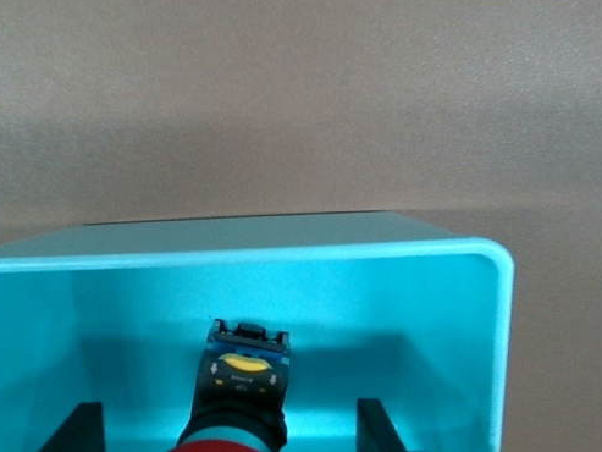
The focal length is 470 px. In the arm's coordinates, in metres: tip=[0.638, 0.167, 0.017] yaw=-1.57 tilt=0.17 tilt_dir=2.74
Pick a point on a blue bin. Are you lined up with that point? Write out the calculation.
Blue bin: at (20, 331)
Going straight down, the gripper lands at: (240, 372)
Gap right in the image: about -0.068 m
Gap up in the image: about 0.034 m
Image right, in the arm's axes = (cos(yaw), sin(yaw)) = (cos(-1.57), sin(-1.57)) = (0.001, -1.000)
Image up, in the arm's axes = (-sin(yaw), cos(yaw)) = (1.000, 0.001)
Move = gap right * image right + gap up * image up = -0.068 * (0.001, -1.000) + 0.034 * (1.000, 0.001) = (0.034, 0.068) m
Target = tip + move = (0.638, 0.167) + (0.034, 0.068) = (0.672, 0.235) m
Distance to move = sqrt(0.034^2 + 0.068^2) = 0.076 m
Lined up (within 0.02 m)? 0.076 >= 0.02, so no
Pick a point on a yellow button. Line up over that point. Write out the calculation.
Yellow button: at (246, 364)
Going straight down, the gripper lands at: (240, 372)
Gap right in the image: about 0.007 m
Gap up in the image: about 0.025 m
Image right, in the arm's axes = (cos(yaw), sin(yaw)) = (cos(-1.57), sin(-1.57)) = (0.001, -1.000)
Image up, in the arm's axes = (-sin(yaw), cos(yaw)) = (1.000, 0.001)
Move = gap right * image right + gap up * image up = 0.007 * (0.001, -1.000) + 0.025 * (1.000, 0.001) = (0.025, -0.007) m
Target = tip + move = (0.638, 0.167) + (0.025, -0.007) = (0.663, 0.160) m
Distance to move = sqrt(0.025^2 + (-0.007)^2) = 0.026 m
Lined up before the move (within 0.02 m)? 0.026 >= 0.02, so no
